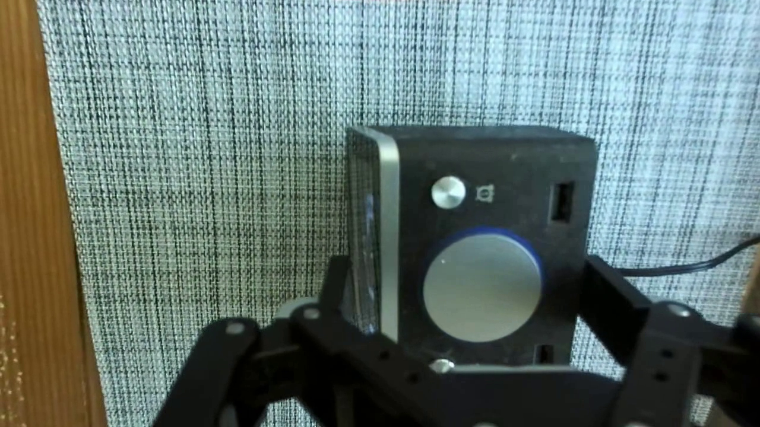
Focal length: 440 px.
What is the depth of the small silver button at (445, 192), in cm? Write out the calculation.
Physical span ≈ 1.1 cm
Edges: (431, 192), (465, 192)
Apparent span = 465 - 431 = 34 px
Distance = focal length · physical span / apparent span = 440 · 1.1 / 34 = 14.2 cm
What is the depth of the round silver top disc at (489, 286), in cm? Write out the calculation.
Physical span ≈ 3.9 cm
Edges: (423, 297), (541, 278)
Apparent span = √((541 - 423)² + (297 - 278)²) = 120 px
Distance = focal length · physical span / apparent span = 440 · 3.9 / 120 = 14.3 cm
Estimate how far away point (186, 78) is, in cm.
18.1
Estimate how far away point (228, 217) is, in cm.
19.8
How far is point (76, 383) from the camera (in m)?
0.221
